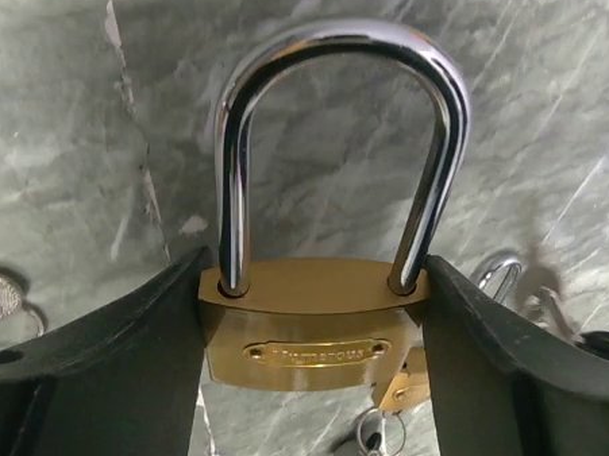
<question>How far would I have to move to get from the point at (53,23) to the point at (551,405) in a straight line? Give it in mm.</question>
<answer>106 millimetres.</answer>
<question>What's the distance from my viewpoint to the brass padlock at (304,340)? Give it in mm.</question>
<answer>124 millimetres.</answer>
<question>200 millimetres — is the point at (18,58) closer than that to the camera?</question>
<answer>Yes.</answer>
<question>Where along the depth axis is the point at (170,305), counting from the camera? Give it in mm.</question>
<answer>106 millimetres.</answer>
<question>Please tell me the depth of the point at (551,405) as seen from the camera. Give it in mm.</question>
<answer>52 millimetres.</answer>
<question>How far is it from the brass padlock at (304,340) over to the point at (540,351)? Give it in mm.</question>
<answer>58 millimetres.</answer>
